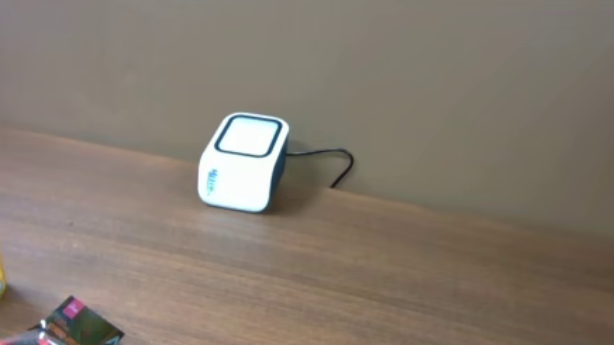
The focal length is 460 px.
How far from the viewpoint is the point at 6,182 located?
1.905 ft

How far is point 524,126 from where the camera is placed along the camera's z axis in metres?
0.565

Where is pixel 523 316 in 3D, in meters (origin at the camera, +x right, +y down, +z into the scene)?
(0.206, 0.136, 0.411)

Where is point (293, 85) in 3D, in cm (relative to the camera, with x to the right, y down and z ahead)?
(-1.6, -11.7, 63.1)

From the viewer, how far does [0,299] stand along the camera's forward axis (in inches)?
15.11

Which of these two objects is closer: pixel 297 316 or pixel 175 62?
pixel 297 316

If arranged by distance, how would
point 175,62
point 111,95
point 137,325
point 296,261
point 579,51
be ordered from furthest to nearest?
point 111,95, point 175,62, point 579,51, point 296,261, point 137,325

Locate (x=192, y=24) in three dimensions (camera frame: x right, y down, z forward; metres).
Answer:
(-0.153, -0.198, 0.641)

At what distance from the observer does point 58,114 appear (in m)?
0.752

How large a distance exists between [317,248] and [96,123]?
443 millimetres

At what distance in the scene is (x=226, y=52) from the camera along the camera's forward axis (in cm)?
64.2

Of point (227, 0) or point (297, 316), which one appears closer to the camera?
point (297, 316)

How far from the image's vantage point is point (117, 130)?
2.405 ft

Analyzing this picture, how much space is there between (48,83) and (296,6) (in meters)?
0.414

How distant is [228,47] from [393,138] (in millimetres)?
255

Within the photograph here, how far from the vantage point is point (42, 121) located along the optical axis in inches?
30.09

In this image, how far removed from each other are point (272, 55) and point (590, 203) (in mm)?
467

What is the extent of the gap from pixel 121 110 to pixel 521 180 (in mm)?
589

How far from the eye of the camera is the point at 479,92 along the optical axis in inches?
22.33

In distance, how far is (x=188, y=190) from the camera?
0.602m

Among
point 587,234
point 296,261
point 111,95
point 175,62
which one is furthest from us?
point 111,95

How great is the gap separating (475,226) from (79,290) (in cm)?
45.1

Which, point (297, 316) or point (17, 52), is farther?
point (17, 52)
